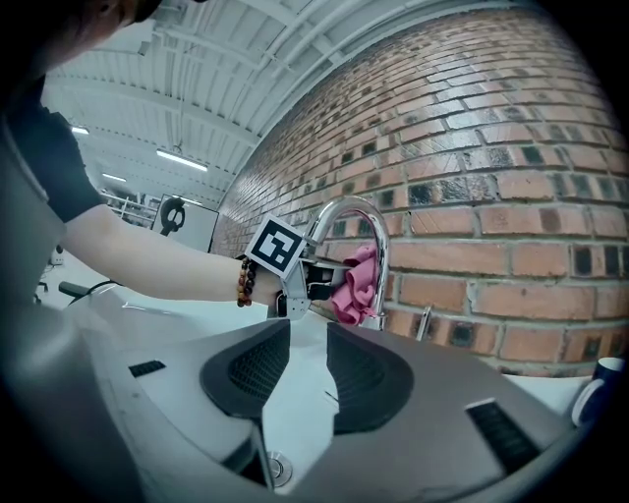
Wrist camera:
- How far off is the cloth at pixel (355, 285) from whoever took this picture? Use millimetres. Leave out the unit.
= 218
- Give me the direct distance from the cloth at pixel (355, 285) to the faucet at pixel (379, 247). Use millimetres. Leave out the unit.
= 68
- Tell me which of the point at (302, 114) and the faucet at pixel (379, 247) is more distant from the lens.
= point at (302, 114)
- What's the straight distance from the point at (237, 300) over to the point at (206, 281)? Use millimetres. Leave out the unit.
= 52
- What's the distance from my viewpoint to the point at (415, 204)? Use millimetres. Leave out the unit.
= 251
